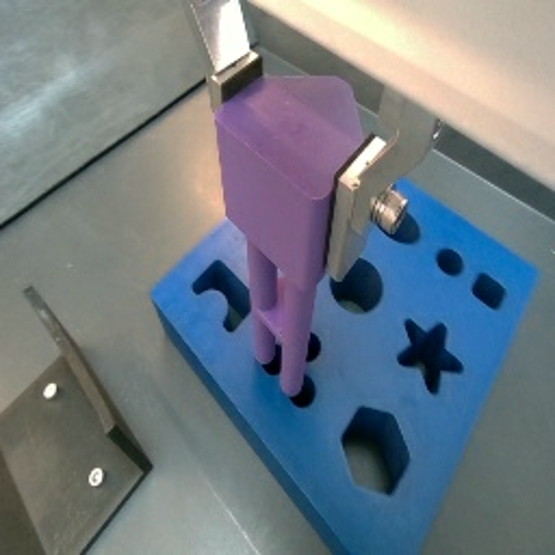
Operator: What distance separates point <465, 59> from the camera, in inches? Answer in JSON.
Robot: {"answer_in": 2.6}
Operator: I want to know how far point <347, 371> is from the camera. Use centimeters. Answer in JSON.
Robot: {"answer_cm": 24.5}
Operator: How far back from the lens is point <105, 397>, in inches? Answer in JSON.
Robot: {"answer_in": 9.7}
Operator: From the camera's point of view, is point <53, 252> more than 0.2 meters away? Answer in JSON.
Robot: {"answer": true}
